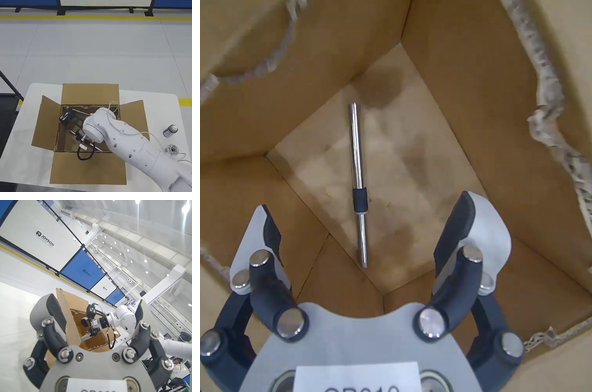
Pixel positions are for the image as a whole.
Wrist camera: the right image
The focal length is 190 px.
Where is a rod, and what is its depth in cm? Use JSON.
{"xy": [356, 147], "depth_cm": 23.9}
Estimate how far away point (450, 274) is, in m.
0.077
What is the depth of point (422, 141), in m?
0.244
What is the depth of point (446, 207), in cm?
26.9
